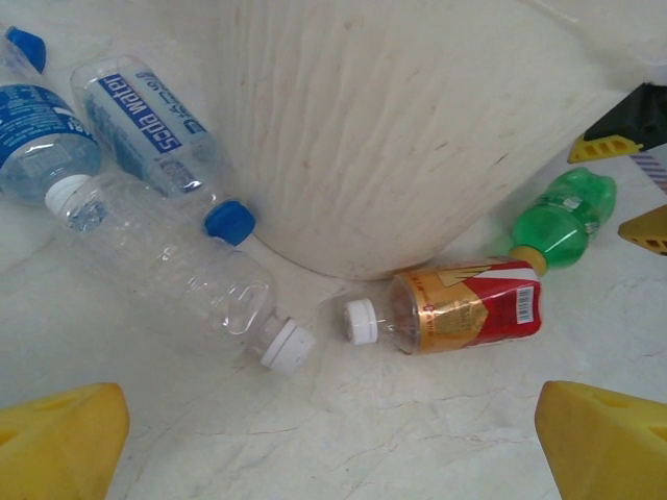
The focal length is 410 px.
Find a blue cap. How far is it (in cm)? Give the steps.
Position in the image: (230, 221)
Opposite edges: (214, 208), (245, 239)
Apparent size = √((245 - 214)² + (239 - 208)²) = 44 px
Real size ≈ 2.9 cm
Distance = focal length · real size / apparent size = 410 · 2.9 / 44 = 27.0 cm
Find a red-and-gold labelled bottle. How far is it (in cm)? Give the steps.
Position in the image: (436, 309)
Opposite edges: (347, 323), (539, 293)
Apparent size = √((539 - 347)² + (323 - 293)²) = 194 px
Real size ≈ 13.1 cm
Distance = focal length · real size / apparent size = 410 · 13.1 / 194 = 27.7 cm
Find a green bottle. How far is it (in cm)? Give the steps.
Position in the image: (552, 233)
Opposite edges: (537, 199), (591, 239)
Apparent size = √((591 - 537)² + (239 - 199)²) = 67 px
Real size ≈ 5.5 cm
Distance = focal length · real size / apparent size = 410 · 5.5 / 67 = 33.7 cm
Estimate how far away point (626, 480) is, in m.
0.067
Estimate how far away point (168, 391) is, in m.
0.243
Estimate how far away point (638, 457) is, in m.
0.064
